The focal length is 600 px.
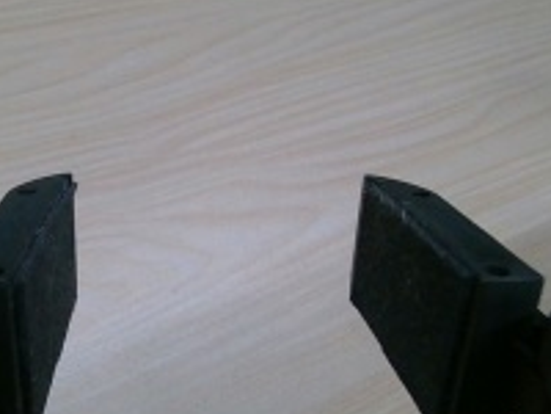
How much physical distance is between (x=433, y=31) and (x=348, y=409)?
10.26 inches

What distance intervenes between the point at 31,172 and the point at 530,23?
0.338 m

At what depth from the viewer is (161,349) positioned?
0.213m

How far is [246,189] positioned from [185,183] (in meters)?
0.028

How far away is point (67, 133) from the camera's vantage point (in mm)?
267

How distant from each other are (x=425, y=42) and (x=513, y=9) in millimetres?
89

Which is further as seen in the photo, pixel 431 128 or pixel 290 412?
pixel 431 128

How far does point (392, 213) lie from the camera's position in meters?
0.104

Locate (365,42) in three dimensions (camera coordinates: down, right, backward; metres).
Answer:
(-0.096, 0.051, -0.368)

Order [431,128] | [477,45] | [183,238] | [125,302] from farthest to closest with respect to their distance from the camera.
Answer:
[477,45], [431,128], [183,238], [125,302]

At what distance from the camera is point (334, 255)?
0.261 metres

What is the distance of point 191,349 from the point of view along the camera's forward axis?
0.711 ft

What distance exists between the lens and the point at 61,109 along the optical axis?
0.277 m

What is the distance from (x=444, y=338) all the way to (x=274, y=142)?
0.216m

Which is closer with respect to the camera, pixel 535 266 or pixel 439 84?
pixel 535 266

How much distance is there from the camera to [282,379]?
21.9 cm

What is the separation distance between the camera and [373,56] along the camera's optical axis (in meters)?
0.361

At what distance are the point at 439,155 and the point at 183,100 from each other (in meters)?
0.132

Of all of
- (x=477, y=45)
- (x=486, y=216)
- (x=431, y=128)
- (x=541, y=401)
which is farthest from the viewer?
(x=477, y=45)

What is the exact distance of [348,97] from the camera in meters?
0.332

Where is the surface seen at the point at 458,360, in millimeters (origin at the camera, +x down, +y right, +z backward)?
(21, 25, -87)

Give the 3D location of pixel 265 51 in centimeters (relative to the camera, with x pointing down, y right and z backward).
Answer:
(-8.7, -0.7, -34.2)

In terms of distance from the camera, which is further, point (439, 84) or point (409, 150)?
point (439, 84)
